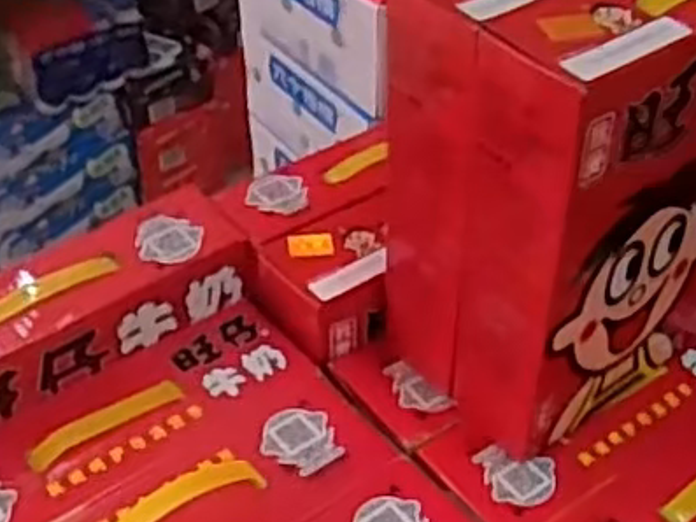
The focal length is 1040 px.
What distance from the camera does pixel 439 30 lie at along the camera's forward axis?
20.65 inches

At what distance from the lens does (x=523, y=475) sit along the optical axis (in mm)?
639

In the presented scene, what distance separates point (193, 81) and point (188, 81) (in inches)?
0.41

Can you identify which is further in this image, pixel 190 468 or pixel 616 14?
pixel 190 468

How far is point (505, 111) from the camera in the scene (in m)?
0.52

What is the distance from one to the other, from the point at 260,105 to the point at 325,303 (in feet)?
1.40

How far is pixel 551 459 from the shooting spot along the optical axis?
0.65 m

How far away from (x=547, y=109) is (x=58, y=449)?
37.0 cm

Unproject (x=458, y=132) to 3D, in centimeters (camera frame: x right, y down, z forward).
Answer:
(5.9, -6.8, 55.2)

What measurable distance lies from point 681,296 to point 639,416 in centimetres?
8.4

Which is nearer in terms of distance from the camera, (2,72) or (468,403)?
(468,403)

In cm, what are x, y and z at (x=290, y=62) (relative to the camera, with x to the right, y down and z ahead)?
(-5.2, -18.2, 97.8)

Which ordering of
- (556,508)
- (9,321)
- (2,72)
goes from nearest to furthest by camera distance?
(556,508)
(9,321)
(2,72)

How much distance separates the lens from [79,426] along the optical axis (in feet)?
2.19

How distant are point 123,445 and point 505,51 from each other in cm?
34.3

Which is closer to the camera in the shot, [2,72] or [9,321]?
[9,321]

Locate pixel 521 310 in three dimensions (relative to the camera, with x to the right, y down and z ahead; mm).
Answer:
(98, 28, 581)

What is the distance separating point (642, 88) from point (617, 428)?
26.0 centimetres

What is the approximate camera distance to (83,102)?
2.06m

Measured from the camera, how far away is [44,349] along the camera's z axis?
674 mm

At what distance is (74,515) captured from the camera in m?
0.62

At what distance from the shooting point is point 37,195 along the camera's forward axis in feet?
6.88

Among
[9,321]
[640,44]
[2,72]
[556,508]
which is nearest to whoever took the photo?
[640,44]
